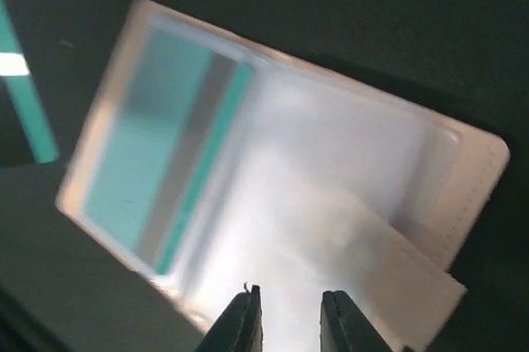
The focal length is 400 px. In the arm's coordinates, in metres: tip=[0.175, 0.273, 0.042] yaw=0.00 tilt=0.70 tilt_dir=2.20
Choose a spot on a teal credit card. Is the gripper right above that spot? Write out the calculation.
Teal credit card: pixel (1, 124)
Where the gripper would land: (336, 289)
Error right in the image ≈ -0.079 m
Error up in the image ≈ 0.049 m
Image right, in the arm's axes = (cos(yaw), sin(yaw)) = (cos(0.00), sin(0.00)) = (1.000, 0.000)
Image up, in the arm's axes = (-sin(yaw), cos(yaw)) = (0.000, 1.000)
Move = error right · image right + error up · image up = -0.079 · (1.000, 0.000) + 0.049 · (0.000, 1.000) = (-0.079, 0.049) m
Goal = tip + move = (0.175, 0.273) + (-0.079, 0.049) = (0.096, 0.322) m
Length of the move = √((-0.079)² + 0.049²) = 0.093 m
Lined up (within 0.02 m)? 0.093 ≥ 0.02, so no
